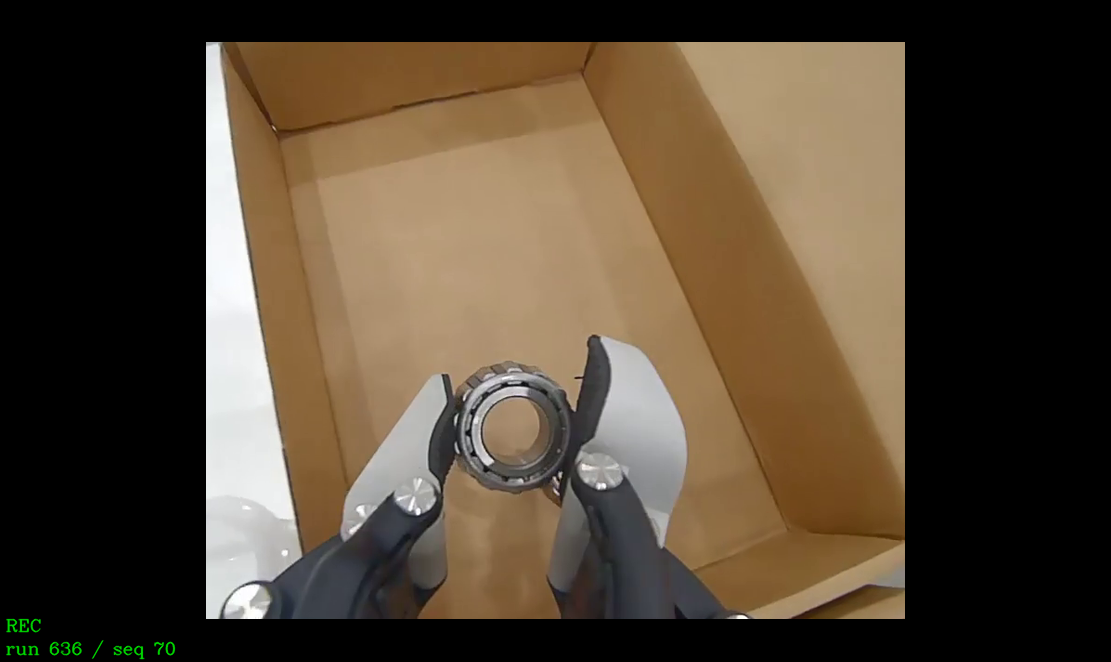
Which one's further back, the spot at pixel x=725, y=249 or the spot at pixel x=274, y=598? spot at pixel x=725, y=249
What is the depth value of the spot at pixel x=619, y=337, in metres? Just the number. 0.247
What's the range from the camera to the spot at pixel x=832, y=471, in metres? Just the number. 0.197
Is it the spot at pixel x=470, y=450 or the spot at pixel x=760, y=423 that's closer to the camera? spot at pixel x=470, y=450
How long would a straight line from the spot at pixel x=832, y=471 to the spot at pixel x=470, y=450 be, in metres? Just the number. 0.164
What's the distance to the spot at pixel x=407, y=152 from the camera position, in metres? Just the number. 0.269
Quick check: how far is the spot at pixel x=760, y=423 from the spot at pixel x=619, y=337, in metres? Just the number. 0.082
